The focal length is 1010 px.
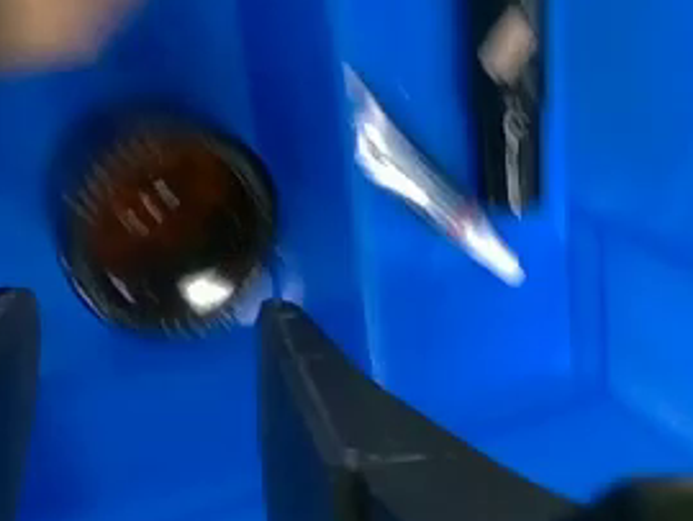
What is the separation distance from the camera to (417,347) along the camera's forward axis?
0.893ft

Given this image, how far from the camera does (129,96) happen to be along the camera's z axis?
0.217 m

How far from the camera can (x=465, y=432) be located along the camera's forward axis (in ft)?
0.898

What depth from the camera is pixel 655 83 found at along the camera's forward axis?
0.229 metres

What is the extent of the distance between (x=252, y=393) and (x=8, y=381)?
12.3cm

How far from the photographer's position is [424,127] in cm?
24.9

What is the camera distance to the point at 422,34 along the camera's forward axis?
241mm

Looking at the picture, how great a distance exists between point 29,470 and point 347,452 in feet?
0.567

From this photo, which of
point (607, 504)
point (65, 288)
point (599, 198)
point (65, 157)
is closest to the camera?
point (607, 504)

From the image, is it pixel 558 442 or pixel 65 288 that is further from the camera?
pixel 558 442

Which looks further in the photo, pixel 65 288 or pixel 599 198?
pixel 599 198

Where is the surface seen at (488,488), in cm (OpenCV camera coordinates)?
(1.1, 1.8, 8.2)

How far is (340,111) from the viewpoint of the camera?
213 millimetres

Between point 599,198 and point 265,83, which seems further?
point 599,198

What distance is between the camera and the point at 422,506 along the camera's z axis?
2.98 inches

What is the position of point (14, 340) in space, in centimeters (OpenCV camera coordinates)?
(-4.8, 1.2, 14.1)

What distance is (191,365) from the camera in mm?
249

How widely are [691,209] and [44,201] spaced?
142 mm

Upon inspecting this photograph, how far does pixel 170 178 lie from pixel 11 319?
0.058 meters

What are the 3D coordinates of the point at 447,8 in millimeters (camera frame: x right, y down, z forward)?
(23, -59, 241)

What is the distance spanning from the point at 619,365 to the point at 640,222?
45mm

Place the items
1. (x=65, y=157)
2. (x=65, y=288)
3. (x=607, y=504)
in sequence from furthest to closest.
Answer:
(x=65, y=288)
(x=65, y=157)
(x=607, y=504)

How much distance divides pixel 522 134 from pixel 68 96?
10.7 cm
